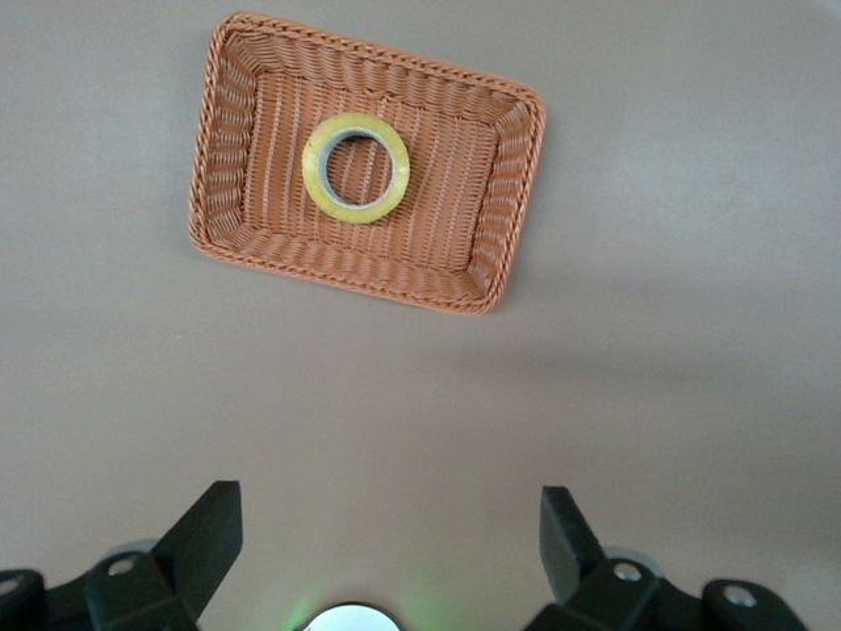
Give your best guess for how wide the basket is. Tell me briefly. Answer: roughly 244 mm
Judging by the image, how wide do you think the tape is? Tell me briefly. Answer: About 114 mm.
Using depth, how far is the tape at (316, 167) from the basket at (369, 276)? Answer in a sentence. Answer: I get 130 mm.
